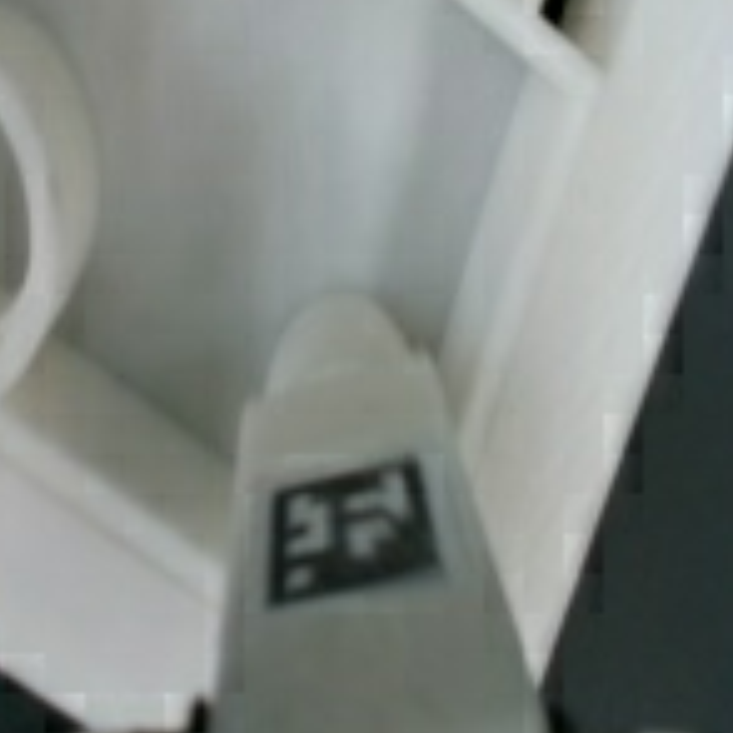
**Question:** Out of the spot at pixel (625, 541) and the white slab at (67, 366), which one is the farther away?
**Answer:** the spot at pixel (625, 541)

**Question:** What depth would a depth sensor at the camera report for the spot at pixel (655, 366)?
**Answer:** 16.5 centimeters

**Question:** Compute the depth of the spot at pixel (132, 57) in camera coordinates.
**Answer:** 14.4 centimeters

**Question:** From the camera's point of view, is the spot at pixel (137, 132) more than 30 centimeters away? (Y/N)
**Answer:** N

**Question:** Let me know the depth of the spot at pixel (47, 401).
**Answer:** 13.6 centimeters

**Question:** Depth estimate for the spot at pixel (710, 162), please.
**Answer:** 12.7 centimeters

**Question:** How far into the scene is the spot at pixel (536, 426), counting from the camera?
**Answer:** 13.4 centimeters

